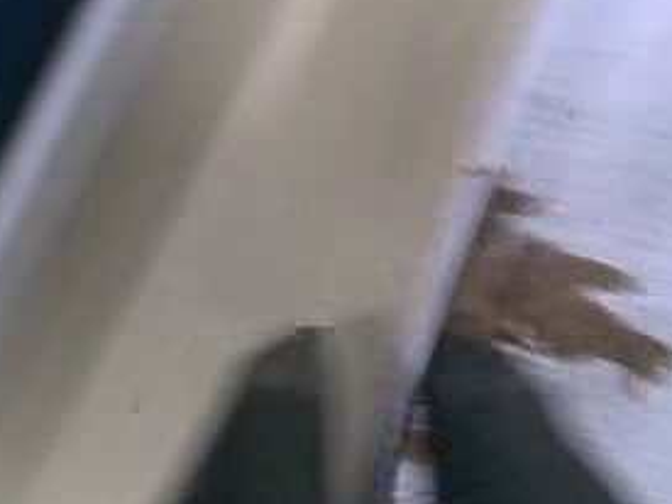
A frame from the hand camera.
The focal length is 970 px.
### Along the camera's optical axis, how much farther is point <409, 453> than point <453, 444>, in inches? Roughly is fine. Tell me briefly.
Roughly 1 inch.

### How far off is point <631, 211> from whoever took this picture, in inches? Roughly is fine. Tell me briefly.
About 5 inches.

### Determine the distance from point <475, 194> to point <353, 50>. Report lengths in inches. Roughly is fine. Tell me briefly.
Approximately 1 inch.

### Q: distance between point <54, 69> and point <631, 211>, in inches? Roughly is fine. Tell me briefly.
Looks like 3 inches.

### Checking: how far is point <54, 69> from my camera right now, in inches? Roughly is fine. Tell me briefly.
4 inches from the camera.

### From the viewpoint of this shot, is point <475, 194> under 7.9 inches away?
yes

